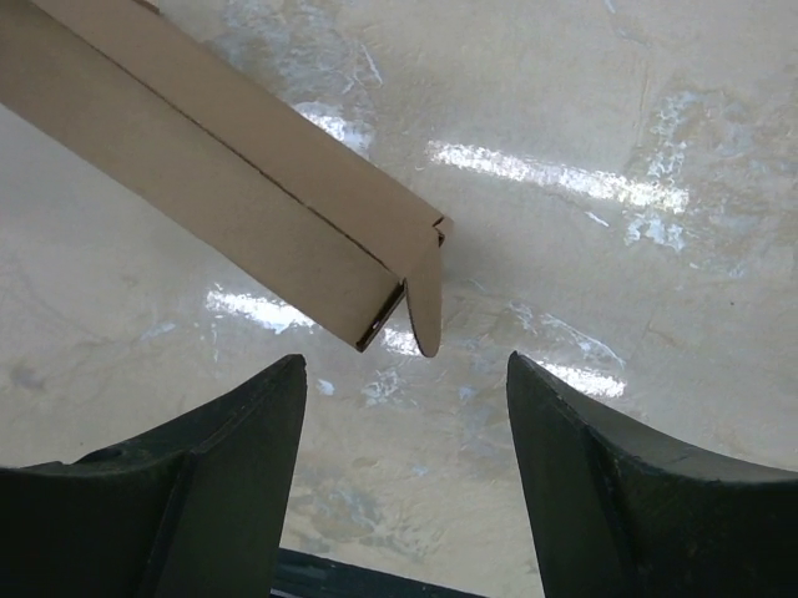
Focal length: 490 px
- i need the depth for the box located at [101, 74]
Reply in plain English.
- It's 16.1 centimetres away.
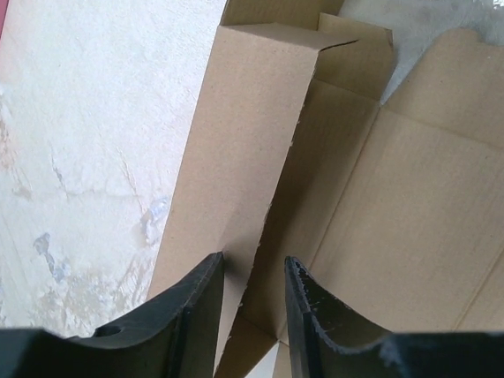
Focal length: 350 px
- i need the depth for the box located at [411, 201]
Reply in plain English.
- It's 19.8 centimetres away.
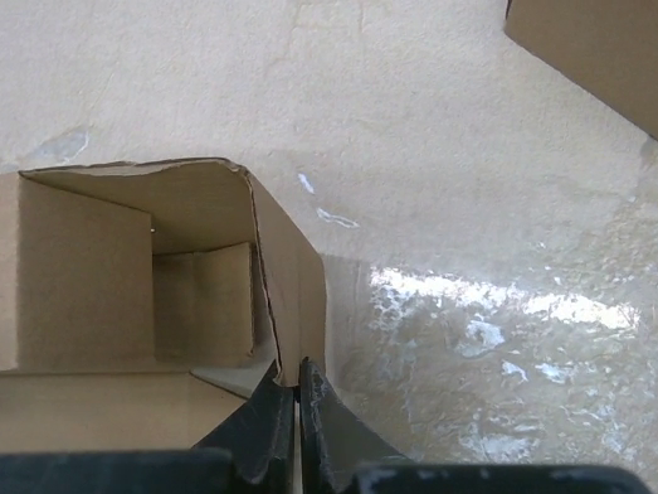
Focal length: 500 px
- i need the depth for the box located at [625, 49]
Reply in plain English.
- It's 14.5 centimetres away.
